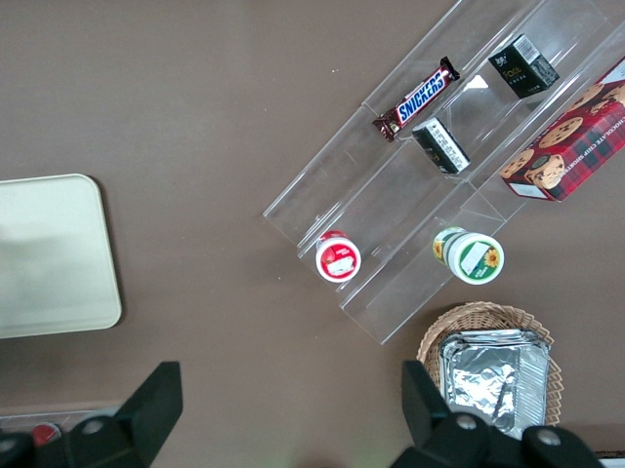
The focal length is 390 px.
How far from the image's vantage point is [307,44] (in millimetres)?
563

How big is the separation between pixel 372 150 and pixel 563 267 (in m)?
0.362

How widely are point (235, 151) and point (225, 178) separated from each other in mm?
45

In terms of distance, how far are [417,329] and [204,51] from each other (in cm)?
54.6

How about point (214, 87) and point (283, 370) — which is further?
point (283, 370)

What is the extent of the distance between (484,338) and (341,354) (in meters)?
0.225

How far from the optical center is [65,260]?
24.34 inches

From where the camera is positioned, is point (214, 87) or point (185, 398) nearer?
point (214, 87)

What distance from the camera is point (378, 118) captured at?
529 mm

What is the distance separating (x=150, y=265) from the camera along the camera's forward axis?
621mm

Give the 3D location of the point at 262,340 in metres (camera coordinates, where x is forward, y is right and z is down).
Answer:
(0.643, -0.093, 0.183)

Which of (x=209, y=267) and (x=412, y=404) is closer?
(x=412, y=404)

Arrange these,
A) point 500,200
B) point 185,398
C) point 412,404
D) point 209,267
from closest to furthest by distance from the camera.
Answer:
point 412,404 → point 500,200 → point 209,267 → point 185,398

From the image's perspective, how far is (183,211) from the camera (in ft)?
1.987

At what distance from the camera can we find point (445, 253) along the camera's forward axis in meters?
0.421

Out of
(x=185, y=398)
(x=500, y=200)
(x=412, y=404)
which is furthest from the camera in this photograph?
(x=185, y=398)

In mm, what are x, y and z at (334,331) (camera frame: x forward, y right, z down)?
(642, 26, 168)

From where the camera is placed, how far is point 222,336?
642 millimetres

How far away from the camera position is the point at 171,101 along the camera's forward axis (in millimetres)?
576

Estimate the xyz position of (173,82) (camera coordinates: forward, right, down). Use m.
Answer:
(0.571, -0.213, -0.219)

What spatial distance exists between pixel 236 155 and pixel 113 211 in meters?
0.212

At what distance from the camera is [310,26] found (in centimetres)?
55.9

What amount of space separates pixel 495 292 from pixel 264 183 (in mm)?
413
